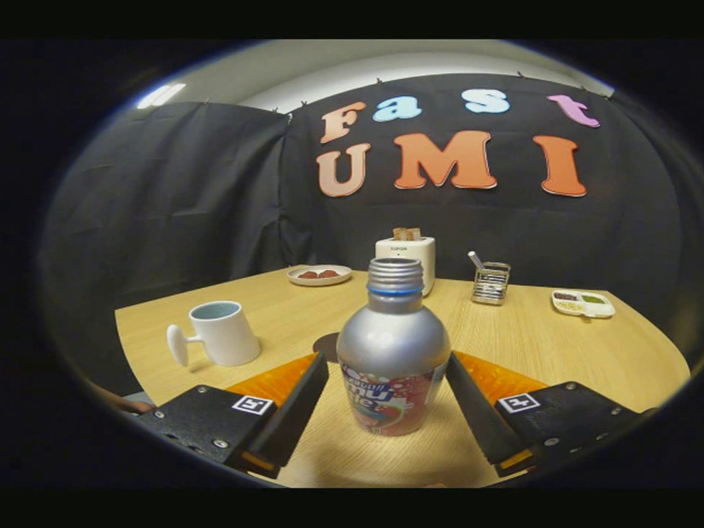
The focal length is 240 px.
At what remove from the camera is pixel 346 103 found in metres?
0.779

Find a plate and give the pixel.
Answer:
(319, 274)

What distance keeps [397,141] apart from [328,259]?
0.576 metres

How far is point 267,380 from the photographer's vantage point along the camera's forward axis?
106 mm

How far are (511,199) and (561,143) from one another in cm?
30.9

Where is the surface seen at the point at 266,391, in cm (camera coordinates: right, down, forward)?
(-4.3, 6.8, 9.5)

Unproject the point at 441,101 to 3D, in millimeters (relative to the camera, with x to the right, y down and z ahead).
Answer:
(280, -648, 597)

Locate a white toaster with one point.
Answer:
(417, 253)

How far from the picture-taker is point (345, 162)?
32.96 inches

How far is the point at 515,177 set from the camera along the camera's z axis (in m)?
0.548

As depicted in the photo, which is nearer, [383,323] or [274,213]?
[383,323]

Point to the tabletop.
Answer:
(549,351)

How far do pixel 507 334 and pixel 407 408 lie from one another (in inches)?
10.41

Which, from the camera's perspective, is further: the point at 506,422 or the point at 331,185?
the point at 331,185

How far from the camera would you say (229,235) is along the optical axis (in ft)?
2.812

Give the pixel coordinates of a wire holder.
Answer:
[490,283]

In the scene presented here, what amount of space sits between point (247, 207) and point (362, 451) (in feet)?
3.251

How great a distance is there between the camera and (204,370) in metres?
0.222

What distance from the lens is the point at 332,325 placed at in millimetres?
379

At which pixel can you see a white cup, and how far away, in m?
[224, 334], 0.225 m

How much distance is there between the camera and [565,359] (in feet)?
0.619

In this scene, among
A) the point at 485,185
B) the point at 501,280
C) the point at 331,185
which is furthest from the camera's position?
the point at 331,185

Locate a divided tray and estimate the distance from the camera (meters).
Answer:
[584, 303], 0.314 meters
